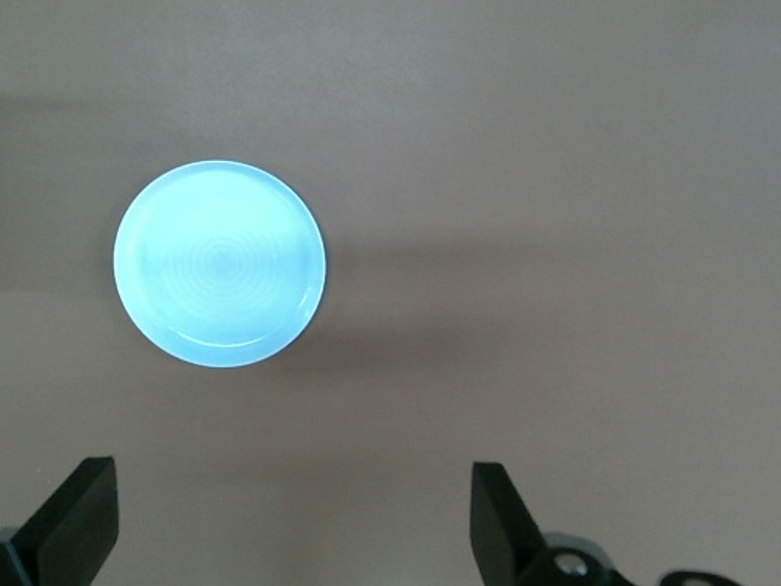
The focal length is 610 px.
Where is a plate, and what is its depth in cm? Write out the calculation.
Position in the image: (219, 250)
Edge pixels: (114, 264), (325, 264)
Span in the image = 325 - 114 = 211 px
True span ~ 18.4 cm
Depth = focal length * true span / span in the image = 610 * 18.4 / 211 = 53.2 cm
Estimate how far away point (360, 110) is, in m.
0.519
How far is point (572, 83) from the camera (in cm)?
51.8
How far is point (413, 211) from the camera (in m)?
0.536
